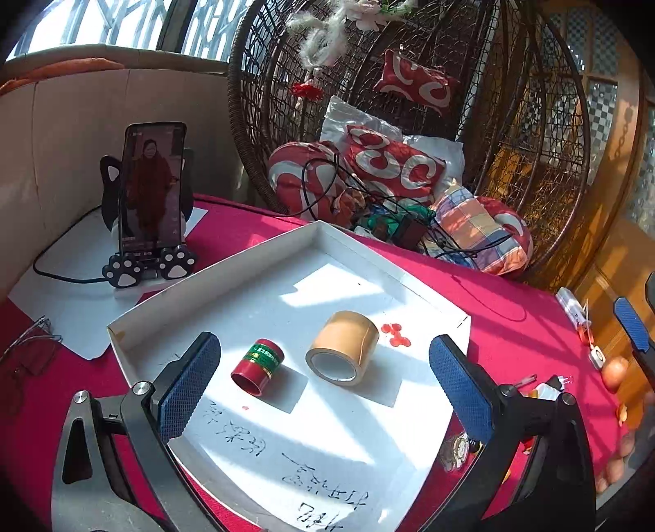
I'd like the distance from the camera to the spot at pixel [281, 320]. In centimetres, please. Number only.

24.3

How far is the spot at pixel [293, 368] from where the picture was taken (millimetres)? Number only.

205

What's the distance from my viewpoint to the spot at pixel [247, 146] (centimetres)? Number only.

37.4

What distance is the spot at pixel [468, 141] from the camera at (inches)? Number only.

30.6

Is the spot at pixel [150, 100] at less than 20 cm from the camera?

no

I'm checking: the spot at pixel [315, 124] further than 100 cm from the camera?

no

